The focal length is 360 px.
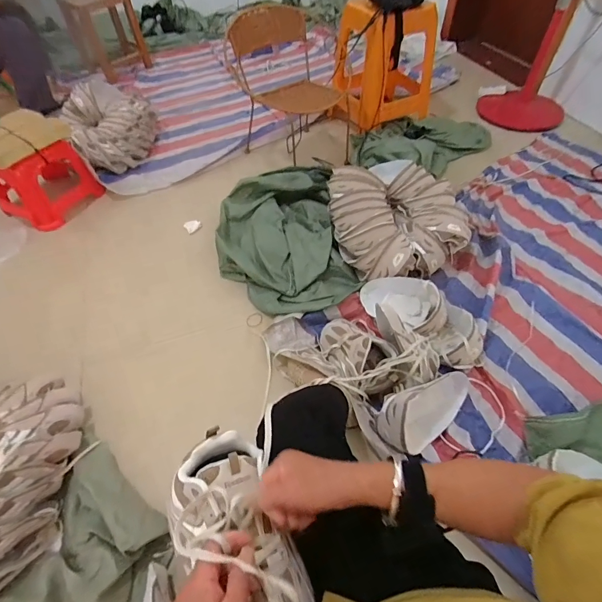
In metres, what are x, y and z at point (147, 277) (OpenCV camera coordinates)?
(-0.540, -0.083, 1.261)

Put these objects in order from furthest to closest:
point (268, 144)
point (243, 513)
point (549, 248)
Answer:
1. point (268, 144)
2. point (549, 248)
3. point (243, 513)

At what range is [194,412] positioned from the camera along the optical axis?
101.3cm

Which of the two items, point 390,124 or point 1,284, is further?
point 390,124

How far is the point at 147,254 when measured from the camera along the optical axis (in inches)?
50.47

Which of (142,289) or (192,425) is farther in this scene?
(142,289)

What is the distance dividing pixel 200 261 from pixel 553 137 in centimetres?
157.1

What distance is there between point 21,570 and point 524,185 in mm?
1825

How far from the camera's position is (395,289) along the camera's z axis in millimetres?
1042

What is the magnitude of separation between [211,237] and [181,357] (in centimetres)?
43.9

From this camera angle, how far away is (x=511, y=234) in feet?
4.060

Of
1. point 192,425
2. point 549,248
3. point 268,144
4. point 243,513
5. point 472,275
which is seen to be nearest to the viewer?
point 243,513

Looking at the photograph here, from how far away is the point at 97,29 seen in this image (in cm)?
197.3

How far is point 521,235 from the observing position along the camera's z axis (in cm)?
124.4

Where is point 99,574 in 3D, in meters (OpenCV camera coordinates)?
(-0.371, 0.503, 0.658)

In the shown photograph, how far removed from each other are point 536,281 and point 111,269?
4.592 feet

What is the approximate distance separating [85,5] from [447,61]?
6.565ft

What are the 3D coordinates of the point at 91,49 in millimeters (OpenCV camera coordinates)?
(-1174, -1407, 2003)

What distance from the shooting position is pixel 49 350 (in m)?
1.058

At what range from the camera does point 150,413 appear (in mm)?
1004

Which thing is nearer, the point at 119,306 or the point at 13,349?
the point at 13,349

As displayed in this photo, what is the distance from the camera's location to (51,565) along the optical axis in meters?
0.674

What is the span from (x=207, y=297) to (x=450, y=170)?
1.321m
